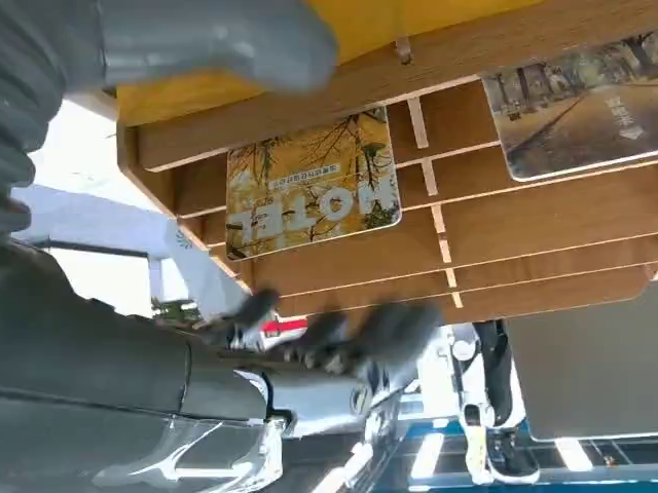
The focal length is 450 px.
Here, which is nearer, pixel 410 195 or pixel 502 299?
pixel 410 195

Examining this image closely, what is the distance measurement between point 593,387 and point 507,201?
0.19 meters

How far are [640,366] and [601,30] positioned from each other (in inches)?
11.08

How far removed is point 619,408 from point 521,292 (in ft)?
0.46

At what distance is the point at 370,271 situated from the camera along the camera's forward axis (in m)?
0.22

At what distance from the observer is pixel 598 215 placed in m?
0.19

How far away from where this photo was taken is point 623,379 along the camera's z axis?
30.6 cm

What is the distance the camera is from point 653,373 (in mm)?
302

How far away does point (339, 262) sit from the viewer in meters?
0.22

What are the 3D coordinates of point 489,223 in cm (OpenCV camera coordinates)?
(7.4, -1.1, 20.4)

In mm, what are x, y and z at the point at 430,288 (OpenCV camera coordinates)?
(52, 22, 230)

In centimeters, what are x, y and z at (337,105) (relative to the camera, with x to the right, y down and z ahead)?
(0.3, -4.2, 13.2)

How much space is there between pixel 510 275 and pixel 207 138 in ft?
0.52

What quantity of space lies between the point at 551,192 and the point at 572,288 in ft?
0.21

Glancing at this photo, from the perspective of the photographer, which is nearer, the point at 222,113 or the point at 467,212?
the point at 222,113

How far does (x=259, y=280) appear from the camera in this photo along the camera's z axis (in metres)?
0.23

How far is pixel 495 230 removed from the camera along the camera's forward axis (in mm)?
203

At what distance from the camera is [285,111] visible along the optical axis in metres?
0.14

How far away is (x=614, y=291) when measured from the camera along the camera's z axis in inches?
8.94

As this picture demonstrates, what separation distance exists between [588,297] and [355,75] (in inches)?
7.06
